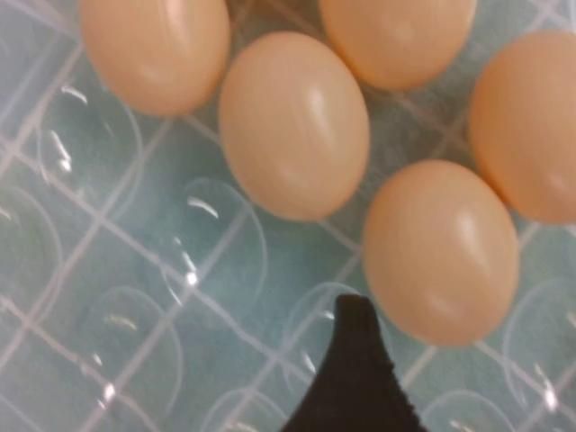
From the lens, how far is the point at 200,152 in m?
0.197

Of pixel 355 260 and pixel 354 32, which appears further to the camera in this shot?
pixel 355 260

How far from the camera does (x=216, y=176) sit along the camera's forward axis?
0.197 meters

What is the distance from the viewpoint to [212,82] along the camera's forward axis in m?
0.169

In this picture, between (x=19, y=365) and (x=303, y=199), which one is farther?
(x=19, y=365)

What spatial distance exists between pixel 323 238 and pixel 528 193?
69mm

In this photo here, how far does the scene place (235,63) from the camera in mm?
166

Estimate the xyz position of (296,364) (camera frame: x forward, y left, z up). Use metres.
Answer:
(0.198, -0.002, -0.052)

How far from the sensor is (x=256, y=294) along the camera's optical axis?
7.81 inches

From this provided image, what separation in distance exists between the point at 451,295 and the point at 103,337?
129 millimetres

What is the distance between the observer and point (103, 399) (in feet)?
0.685

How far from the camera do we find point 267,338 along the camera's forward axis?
7.83 inches

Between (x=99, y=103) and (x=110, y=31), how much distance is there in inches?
1.85

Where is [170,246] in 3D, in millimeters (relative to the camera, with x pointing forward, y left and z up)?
(201, 44, -9)

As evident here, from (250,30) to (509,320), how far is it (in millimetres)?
135

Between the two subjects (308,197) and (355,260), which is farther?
(355,260)

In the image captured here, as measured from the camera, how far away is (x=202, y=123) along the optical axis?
0.196 meters

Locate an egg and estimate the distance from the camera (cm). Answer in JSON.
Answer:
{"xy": [440, 252], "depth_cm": 15.3}
